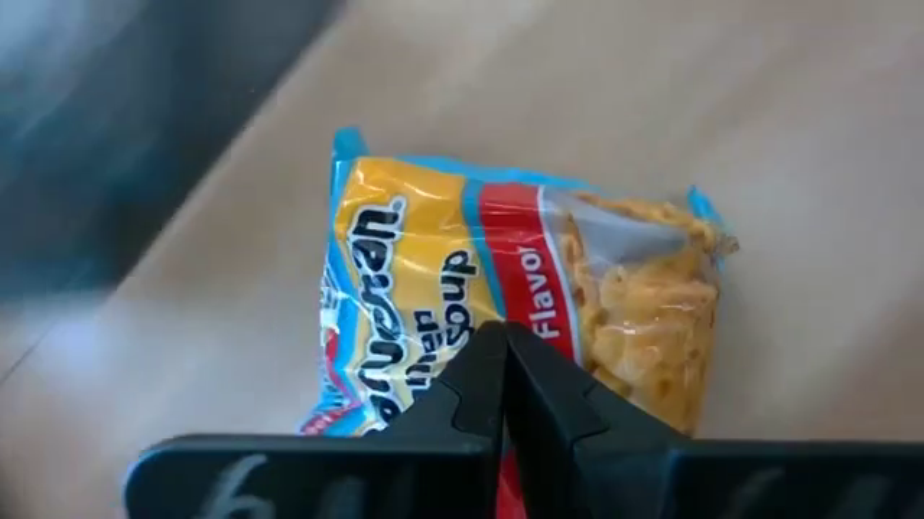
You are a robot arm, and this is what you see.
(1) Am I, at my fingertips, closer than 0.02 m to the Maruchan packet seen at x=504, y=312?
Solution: Yes.
